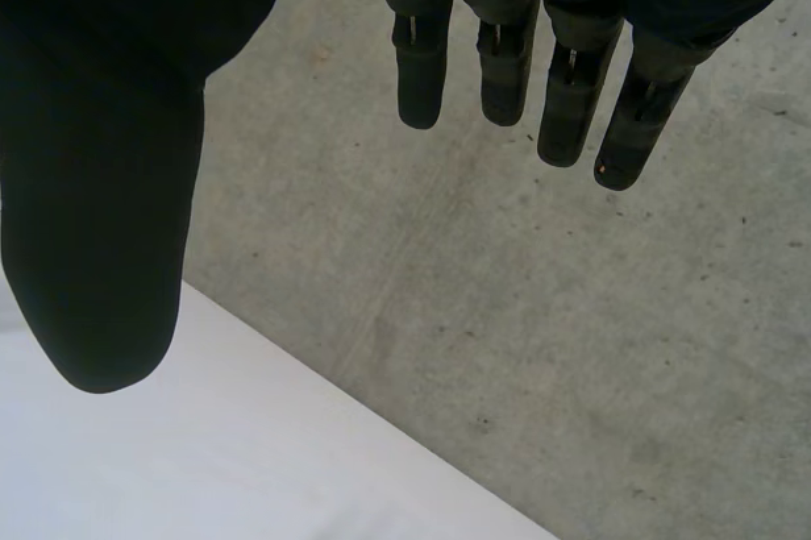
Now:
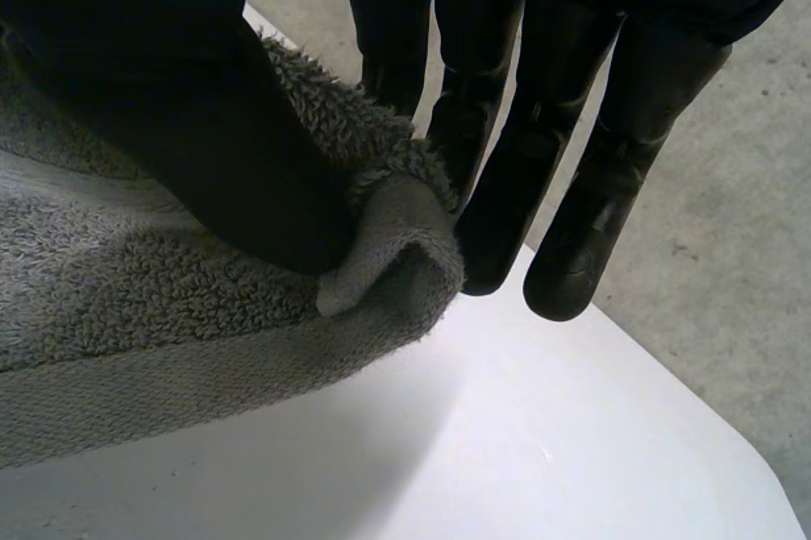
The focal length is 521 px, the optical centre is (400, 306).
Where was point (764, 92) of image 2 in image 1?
[666, 363]
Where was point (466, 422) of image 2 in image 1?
out of view
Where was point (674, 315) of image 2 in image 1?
out of view
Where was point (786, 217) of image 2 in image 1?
[717, 459]
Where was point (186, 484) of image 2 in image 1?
out of view
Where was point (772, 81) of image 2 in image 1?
[669, 354]
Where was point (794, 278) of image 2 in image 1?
[741, 510]
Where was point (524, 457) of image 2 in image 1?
out of view
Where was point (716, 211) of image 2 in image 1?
[659, 458]
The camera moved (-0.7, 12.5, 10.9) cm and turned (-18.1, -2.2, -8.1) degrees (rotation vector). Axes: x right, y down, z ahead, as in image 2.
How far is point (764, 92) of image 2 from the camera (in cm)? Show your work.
Same point in image 1: (666, 363)
Lens distortion: small
Without the rotation = (666, 363) rotated by (18.1, 2.2, 8.1) degrees = (694, 237)
Shift in y = 237 - 92 = 145 px
Pixels from centre = 237 - 306 = -69 px
Depth = (focal length * move down - pixels from centre * move ahead) / shift = (521 * 12.5 - (-69) * 10.9) / 145 = (6512.5 - (-752.1)) / 145 = 7264.6 / 145 = 50.1 cm
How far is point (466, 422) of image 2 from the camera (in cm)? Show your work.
Same point in image 1: out of view, so can't triangulate
Estimated depth ≈ 25.7 cm
